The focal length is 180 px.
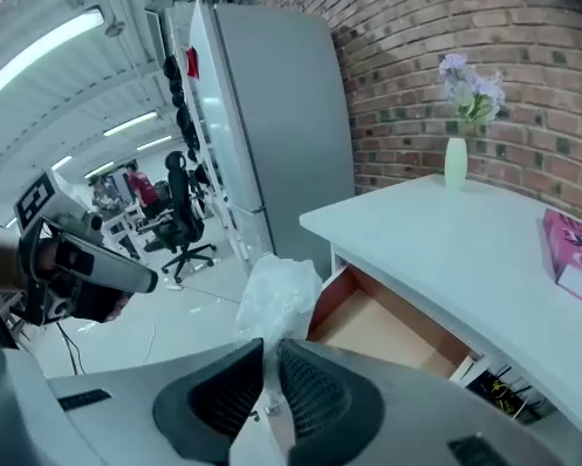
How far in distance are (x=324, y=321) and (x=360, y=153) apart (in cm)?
85.9

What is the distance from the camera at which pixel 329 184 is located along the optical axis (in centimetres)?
85.3

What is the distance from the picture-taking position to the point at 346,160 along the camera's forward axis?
2.818ft

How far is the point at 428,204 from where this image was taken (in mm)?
346

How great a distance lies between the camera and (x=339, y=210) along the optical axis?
367mm

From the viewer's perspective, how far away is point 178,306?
4.002 feet

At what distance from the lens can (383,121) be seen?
2.345 ft

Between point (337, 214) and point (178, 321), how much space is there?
4.587 ft

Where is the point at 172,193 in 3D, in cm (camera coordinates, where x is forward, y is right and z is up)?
(133.6, -102.0, 36.4)

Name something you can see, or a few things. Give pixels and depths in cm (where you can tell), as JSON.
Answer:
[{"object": "bag", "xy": [276, 288]}, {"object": "tall grey cabinet", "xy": [280, 127], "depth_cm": 64.8}, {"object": "brick wall", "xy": [549, 56]}]

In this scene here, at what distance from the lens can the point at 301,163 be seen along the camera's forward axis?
2.433 ft

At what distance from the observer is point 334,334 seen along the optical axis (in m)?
0.399

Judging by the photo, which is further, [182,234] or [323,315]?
[182,234]

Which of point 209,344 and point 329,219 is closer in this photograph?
point 329,219

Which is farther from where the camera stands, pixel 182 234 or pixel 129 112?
pixel 129 112

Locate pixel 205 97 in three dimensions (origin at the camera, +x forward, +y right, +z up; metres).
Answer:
(0.693, -0.391, 0.668)

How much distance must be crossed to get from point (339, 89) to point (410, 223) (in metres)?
0.785

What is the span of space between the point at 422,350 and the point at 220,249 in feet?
6.400
